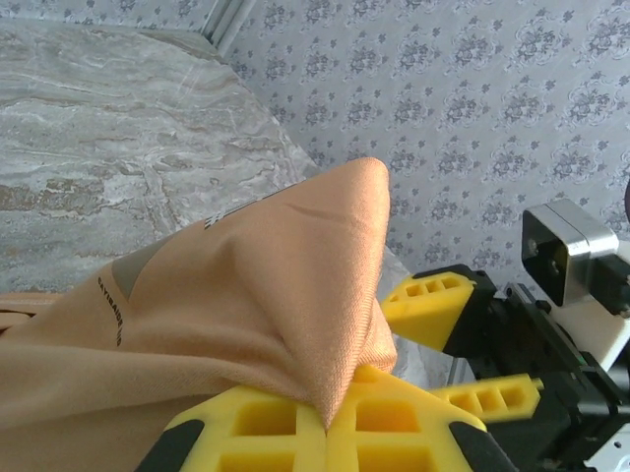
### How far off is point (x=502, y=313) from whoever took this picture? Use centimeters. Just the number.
24.0

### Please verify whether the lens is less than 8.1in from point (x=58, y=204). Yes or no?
no

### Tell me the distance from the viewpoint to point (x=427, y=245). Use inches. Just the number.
28.6

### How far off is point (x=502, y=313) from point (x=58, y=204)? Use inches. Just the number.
14.9

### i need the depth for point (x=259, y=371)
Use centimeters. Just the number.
7.9

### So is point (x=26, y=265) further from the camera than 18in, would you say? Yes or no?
no

